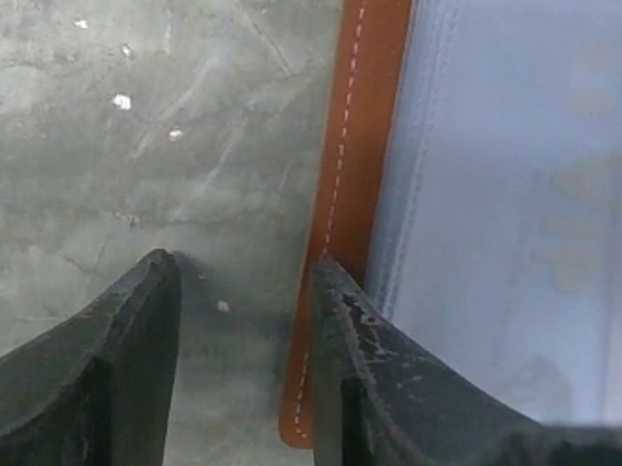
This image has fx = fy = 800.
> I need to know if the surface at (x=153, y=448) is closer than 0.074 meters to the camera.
no
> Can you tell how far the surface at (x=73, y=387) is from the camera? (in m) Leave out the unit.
0.084
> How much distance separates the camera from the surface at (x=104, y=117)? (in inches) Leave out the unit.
5.6
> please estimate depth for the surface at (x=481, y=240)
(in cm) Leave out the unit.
14.2
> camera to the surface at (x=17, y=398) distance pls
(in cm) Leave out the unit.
8.1
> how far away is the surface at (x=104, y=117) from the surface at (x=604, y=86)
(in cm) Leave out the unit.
8.6
